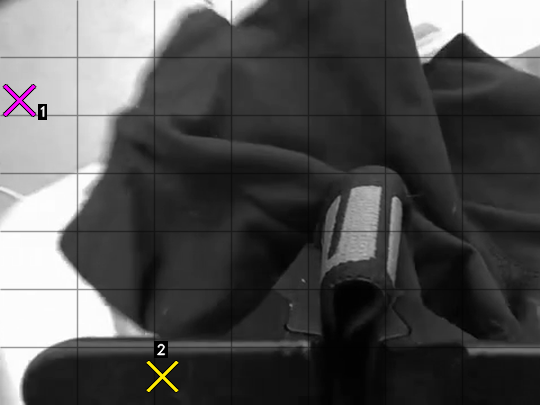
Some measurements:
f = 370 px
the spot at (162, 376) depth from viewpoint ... 0.1 feet.
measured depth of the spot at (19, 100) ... 4.8 feet.
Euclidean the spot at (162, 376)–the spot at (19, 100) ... 5.8 feet.
